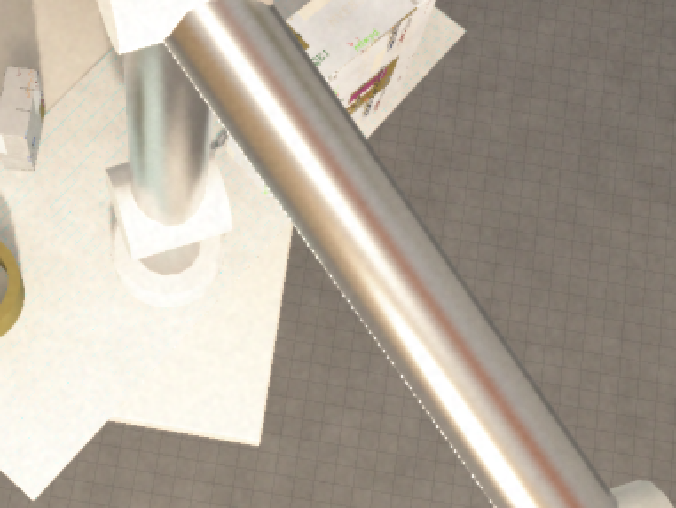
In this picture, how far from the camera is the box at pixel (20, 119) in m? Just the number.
1.24

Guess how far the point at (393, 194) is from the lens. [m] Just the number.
0.78

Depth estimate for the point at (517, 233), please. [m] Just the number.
2.36

